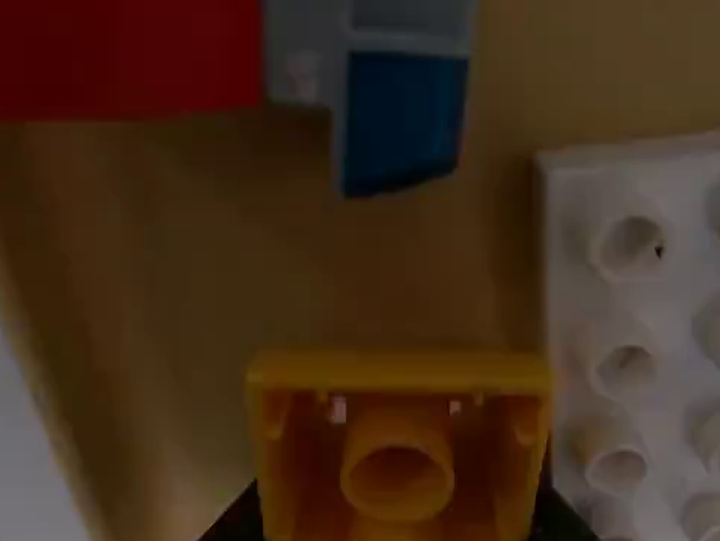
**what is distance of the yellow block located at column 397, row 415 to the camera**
Approximately 6.6 centimeters.

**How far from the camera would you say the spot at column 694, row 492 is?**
It's 7.7 centimeters away.

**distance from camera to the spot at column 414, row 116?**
The spot at column 414, row 116 sits about 5.5 centimeters away.

